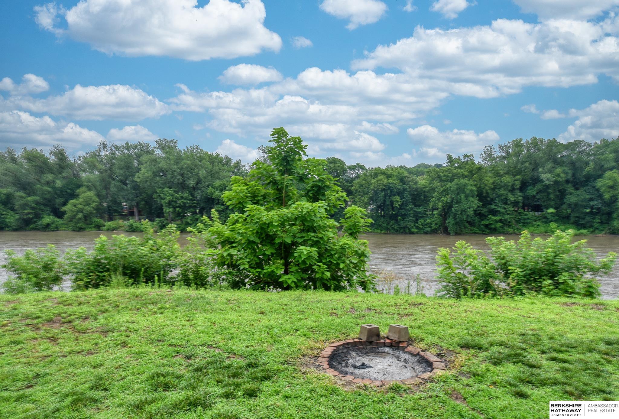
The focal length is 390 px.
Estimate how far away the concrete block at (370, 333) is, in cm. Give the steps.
Endpoints: (358, 336), (380, 336)
Physical size ≈ 28.4 cm
Size in the image = 380 - 358 = 22 px
Depth = focal length * physical size / size in the image = 390 * 28.4 / 22 = 503.5 cm
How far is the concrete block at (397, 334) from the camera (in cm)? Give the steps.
Endpoints: (386, 334), (409, 334)
Physical size ≈ 28.3 cm
Size in the image = 409 - 386 = 23 px
Depth = focal length * physical size / size in the image = 390 * 28.3 / 23 = 479.9 cm
